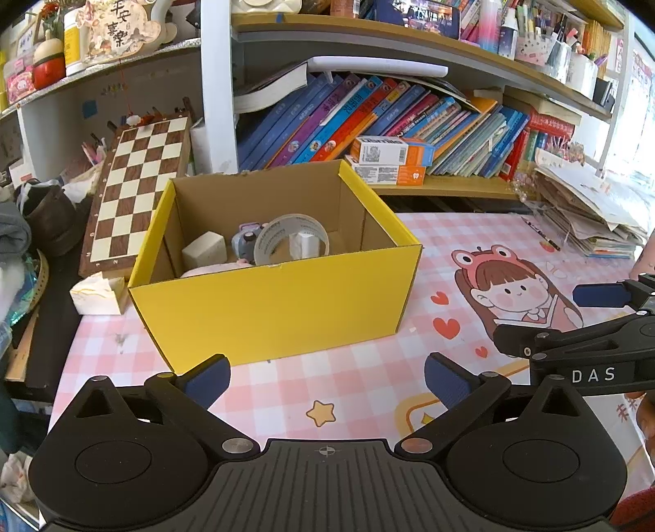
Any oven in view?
No.
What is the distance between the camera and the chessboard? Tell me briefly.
About 0.358m from the camera.
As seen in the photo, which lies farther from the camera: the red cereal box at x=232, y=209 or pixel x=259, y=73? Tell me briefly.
There isn't a red cereal box in this view.
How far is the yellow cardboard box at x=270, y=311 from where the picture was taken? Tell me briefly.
Roughly 0.241m from the viewpoint.
